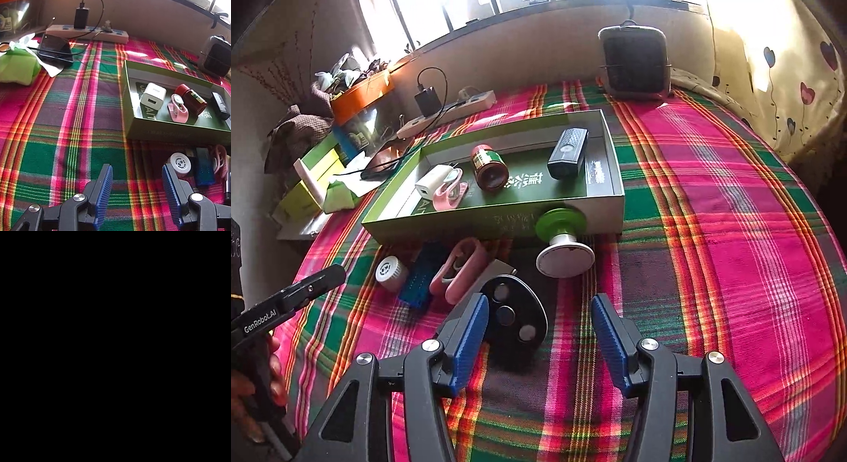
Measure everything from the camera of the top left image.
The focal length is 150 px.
Input: What's the grasp width for the white charger at (153, 96)?
Output: about 1.2 in
Input: Along the viewing direction, how far away is the black remote at (220, 105)?
Output: about 10.8 in
